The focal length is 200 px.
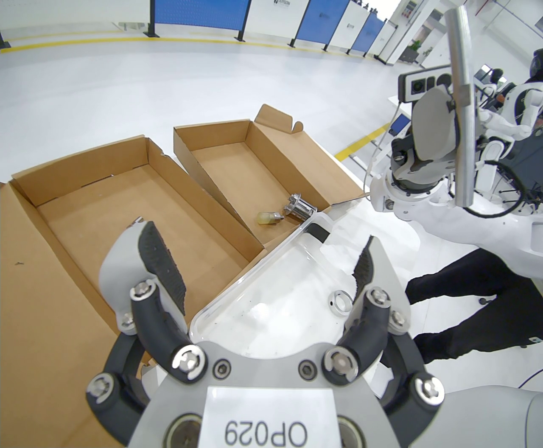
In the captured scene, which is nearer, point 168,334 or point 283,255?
point 168,334

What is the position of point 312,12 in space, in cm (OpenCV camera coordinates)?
(84.9, -379.7, 330.6)

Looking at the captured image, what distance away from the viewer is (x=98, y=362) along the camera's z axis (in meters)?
0.191

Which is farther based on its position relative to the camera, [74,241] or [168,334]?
[74,241]

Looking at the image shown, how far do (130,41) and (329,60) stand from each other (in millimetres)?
3758

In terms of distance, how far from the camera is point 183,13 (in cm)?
224.0

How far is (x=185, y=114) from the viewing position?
1.600 m

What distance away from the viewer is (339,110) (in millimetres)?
2752

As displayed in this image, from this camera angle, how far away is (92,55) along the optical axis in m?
1.597

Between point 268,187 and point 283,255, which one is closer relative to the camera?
point 283,255

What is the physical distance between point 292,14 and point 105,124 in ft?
12.271

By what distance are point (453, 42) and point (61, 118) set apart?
6.061 feet

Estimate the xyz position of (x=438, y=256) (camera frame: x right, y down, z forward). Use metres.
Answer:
(1.672, 0.266, 1.872)

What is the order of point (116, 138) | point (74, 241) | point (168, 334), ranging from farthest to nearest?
1. point (116, 138)
2. point (74, 241)
3. point (168, 334)

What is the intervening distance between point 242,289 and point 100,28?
310.6 cm

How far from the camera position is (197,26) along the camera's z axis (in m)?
2.473

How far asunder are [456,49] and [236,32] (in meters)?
3.958

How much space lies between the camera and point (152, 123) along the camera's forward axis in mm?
1420

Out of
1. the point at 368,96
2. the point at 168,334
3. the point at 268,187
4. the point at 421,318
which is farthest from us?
the point at 368,96

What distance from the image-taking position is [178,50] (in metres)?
2.144

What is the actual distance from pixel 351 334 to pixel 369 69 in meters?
6.766

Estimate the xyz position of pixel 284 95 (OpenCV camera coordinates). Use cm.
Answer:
(24.8, -162.2, 241.7)

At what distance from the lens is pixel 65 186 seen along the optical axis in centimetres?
31.1
